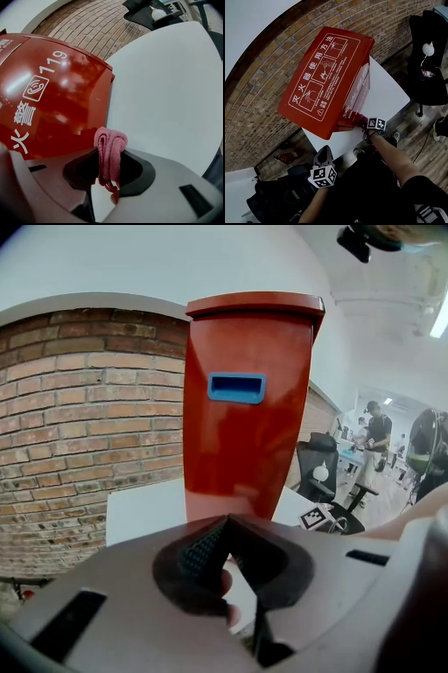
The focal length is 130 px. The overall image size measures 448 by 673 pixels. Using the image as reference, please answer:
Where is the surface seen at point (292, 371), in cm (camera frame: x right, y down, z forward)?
(7.8, -9.0, 13.0)

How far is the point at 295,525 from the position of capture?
1.404 ft

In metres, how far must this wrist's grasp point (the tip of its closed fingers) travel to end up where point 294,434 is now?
0.110

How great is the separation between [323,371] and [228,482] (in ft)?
4.839

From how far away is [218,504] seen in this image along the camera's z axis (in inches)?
9.12

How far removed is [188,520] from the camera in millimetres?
293

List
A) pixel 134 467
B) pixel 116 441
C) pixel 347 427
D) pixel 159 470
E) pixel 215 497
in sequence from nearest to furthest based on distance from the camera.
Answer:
pixel 215 497 < pixel 116 441 < pixel 134 467 < pixel 159 470 < pixel 347 427

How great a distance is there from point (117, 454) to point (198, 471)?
1.414 ft

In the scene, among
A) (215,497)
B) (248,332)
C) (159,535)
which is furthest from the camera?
(215,497)

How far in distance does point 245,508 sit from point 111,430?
520 mm

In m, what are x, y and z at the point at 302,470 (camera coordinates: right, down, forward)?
(0.731, 0.199, 1.099)

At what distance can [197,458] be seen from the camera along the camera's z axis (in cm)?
22.2

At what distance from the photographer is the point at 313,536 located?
0.195ft

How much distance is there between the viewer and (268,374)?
141 mm

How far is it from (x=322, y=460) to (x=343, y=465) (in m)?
2.406

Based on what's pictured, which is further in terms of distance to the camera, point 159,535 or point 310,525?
point 310,525

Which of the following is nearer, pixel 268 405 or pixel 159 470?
pixel 268 405

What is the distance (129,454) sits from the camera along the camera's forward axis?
0.471m

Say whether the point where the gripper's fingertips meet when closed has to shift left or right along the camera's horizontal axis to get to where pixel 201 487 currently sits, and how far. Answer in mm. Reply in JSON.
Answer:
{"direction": "left", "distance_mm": 52}

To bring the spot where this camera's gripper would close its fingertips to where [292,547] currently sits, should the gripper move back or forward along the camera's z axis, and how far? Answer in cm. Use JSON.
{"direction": "back", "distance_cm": 5.6}

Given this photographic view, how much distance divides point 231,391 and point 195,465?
0.445 ft

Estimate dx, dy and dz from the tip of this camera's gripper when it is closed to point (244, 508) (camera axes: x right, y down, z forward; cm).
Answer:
(2.3, 4.6, 9.9)

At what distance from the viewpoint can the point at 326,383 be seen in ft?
3.616

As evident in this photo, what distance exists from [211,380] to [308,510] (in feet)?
1.162

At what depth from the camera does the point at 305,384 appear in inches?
5.05

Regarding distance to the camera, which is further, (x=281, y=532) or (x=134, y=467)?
(x=134, y=467)

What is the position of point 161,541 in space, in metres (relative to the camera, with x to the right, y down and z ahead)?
(-0.036, 0.053, 0.063)
